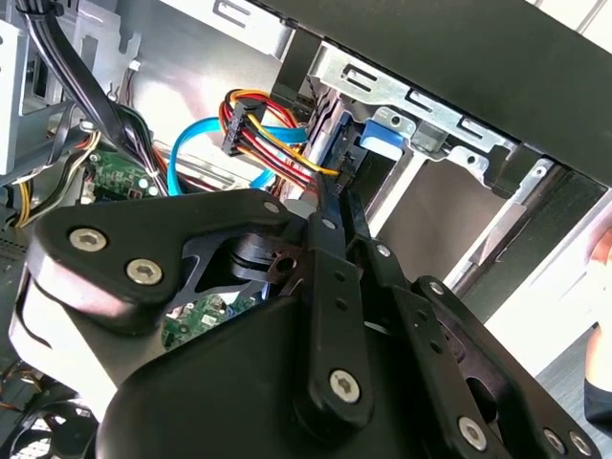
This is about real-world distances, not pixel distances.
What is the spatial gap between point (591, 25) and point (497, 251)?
233 millimetres

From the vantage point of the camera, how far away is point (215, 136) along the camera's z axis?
1.024 ft

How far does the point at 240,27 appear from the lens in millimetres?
123

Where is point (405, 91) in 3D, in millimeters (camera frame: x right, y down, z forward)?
(35, -47, 131)

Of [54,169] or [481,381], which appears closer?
[481,381]

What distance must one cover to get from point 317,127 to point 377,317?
12.8 cm

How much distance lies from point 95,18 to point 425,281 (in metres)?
0.235

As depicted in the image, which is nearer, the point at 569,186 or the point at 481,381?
the point at 481,381

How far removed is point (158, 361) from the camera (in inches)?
2.47

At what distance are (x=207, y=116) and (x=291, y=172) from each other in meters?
0.180

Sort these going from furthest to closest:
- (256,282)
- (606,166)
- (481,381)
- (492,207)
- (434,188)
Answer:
(434,188) > (492,207) > (606,166) > (256,282) > (481,381)

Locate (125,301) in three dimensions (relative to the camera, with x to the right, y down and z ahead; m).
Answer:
(-0.031, 0.013, 0.065)

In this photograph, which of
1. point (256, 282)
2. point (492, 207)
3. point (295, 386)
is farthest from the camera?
point (492, 207)

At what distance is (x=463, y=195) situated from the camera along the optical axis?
22.0 centimetres

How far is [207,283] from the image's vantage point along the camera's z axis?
108 millimetres

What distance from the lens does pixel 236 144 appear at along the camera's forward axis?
0.157 metres

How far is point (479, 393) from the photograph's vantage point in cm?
9.6

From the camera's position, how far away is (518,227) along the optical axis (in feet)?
0.501

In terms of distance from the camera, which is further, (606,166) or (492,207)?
(492,207)

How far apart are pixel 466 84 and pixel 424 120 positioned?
1.8 centimetres

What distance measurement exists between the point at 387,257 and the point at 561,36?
8.9 cm

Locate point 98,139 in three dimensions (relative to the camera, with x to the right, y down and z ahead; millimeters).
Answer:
(-157, -67, 286)

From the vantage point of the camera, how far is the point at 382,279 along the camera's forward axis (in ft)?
0.359
